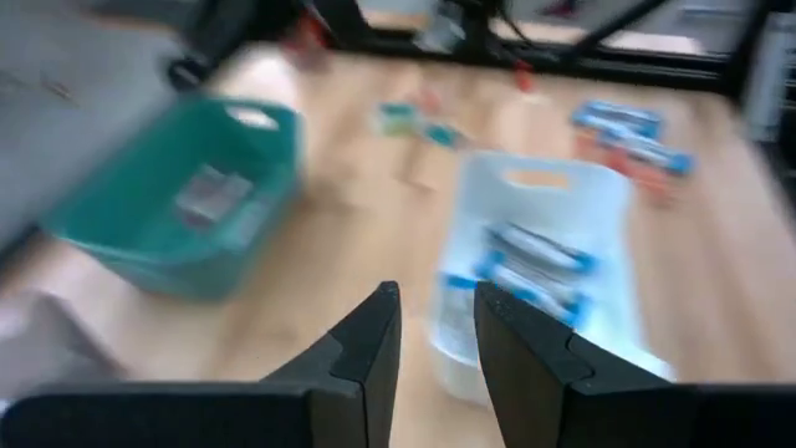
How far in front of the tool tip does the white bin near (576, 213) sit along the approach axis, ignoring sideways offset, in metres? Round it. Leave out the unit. 0.25
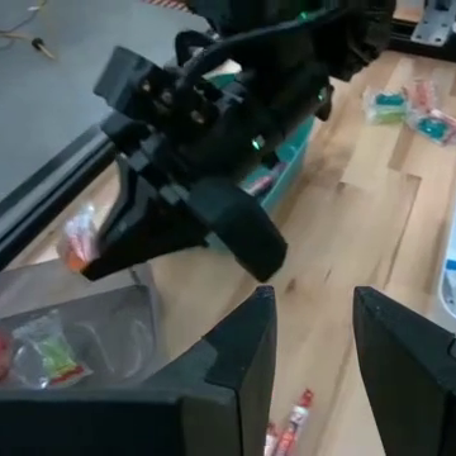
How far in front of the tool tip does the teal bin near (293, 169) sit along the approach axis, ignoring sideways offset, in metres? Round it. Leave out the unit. 0.36
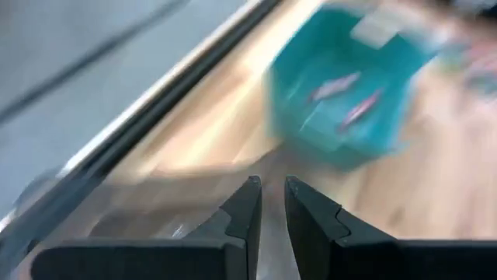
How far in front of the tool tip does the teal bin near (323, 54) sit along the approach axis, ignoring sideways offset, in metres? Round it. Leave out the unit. 0.30
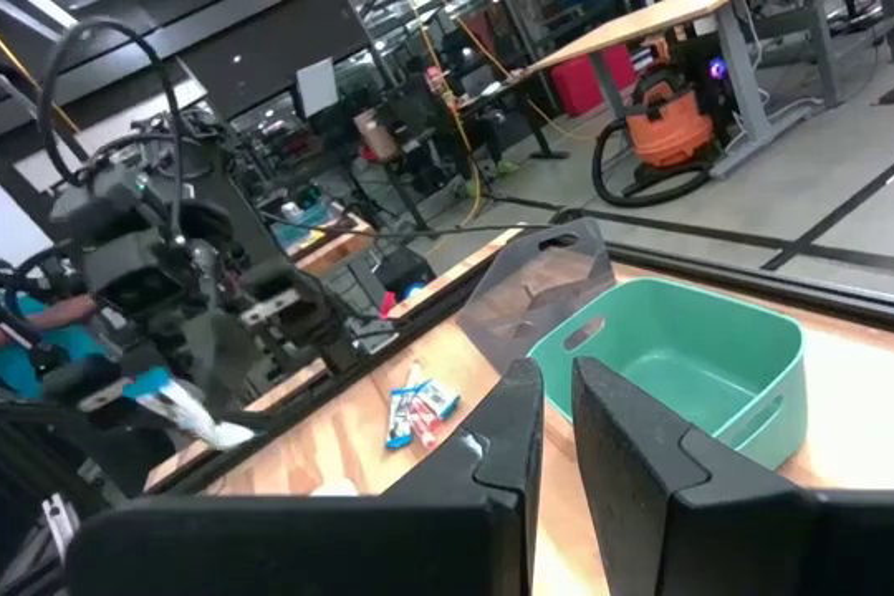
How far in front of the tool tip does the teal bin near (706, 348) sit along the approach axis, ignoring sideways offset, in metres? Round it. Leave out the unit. 0.31
